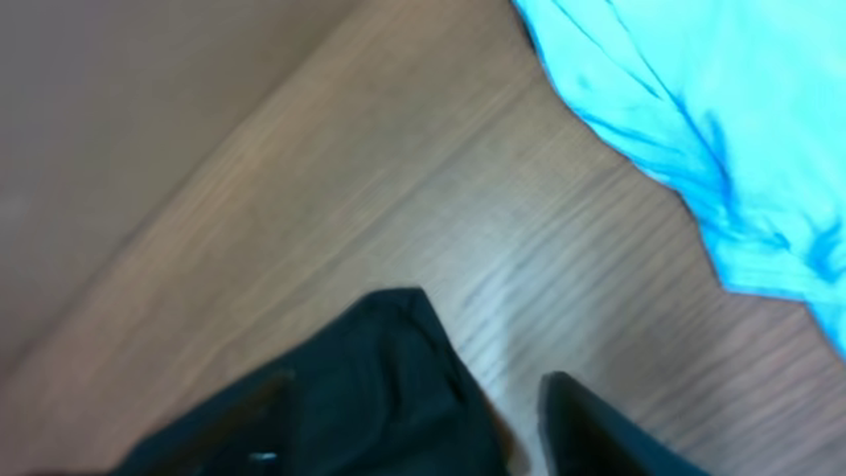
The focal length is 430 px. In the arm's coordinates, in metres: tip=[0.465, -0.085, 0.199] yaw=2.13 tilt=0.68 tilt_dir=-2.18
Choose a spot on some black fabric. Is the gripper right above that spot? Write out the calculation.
Black fabric: pixel (362, 405)
Spot straight below the gripper: (511, 343)
Gap right in the picture ≈ -0.107 m
Gap up in the picture ≈ -0.046 m
Picture right, in the arm's axes = (cos(yaw), sin(yaw)) = (cos(2.13), sin(2.13)) = (-0.531, 0.848)
Picture up, in the arm's axes = (-sin(yaw), cos(yaw)) = (-0.848, -0.531)
Move = gap right · picture right + gap up · picture up = -0.107 · (-0.531, 0.848) + (-0.046) · (-0.848, -0.531) = (0.096, -0.066) m
New position = tip + move = (0.465, -0.085) + (0.096, -0.066) = (0.561, -0.151) m
Length of the move = √(0.096² + (-0.066)²) = 0.116 m
Lined up (within 0.02 m)? 0.116 ≥ 0.02, so no
